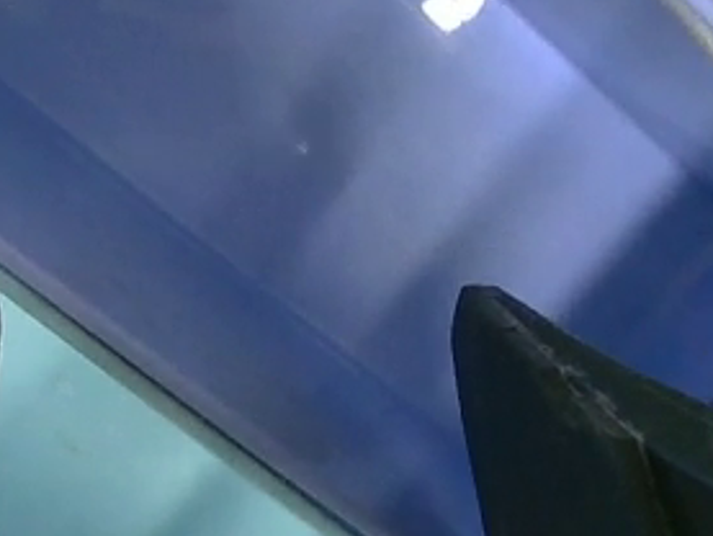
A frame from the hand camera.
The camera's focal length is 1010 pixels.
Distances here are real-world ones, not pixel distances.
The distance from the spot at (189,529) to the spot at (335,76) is 0.096 m.
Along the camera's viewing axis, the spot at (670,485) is 0.085 m out.
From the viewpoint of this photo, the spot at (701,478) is 0.082 m away.
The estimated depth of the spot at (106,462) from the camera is 0.199 m.
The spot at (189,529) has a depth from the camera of 0.207 m.
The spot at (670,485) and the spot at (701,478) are 0.003 m apart.
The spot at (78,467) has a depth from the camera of 0.199 m.
